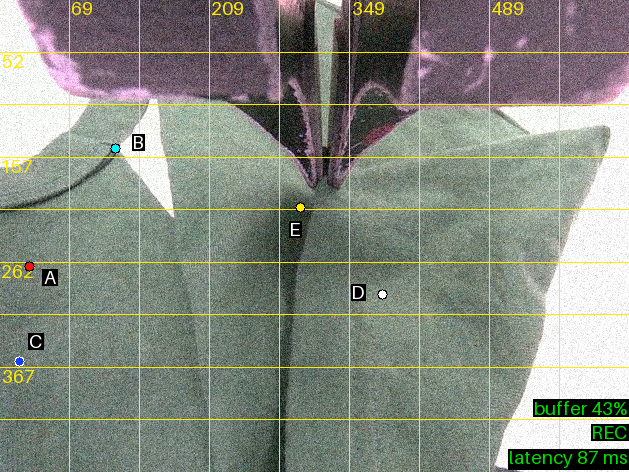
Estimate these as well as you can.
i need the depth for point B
approx. 15.7 cm
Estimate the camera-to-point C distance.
approx. 10.6 cm
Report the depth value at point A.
approx. 12.1 cm
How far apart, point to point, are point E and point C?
approx. 10.1 cm
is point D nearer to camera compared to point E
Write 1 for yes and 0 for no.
1
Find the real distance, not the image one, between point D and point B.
approx. 12.1 cm
